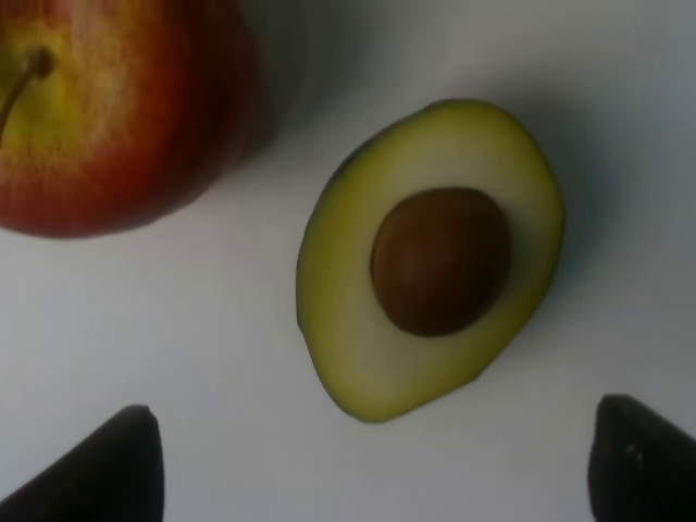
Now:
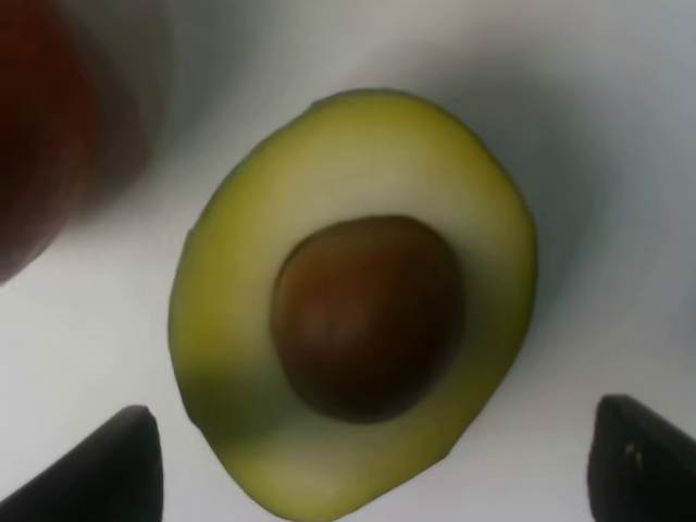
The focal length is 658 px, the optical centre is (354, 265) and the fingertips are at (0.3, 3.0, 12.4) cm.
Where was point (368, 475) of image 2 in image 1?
[418, 385]
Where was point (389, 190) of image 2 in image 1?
[470, 171]
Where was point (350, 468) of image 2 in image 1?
[407, 376]
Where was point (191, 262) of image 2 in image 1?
[325, 207]
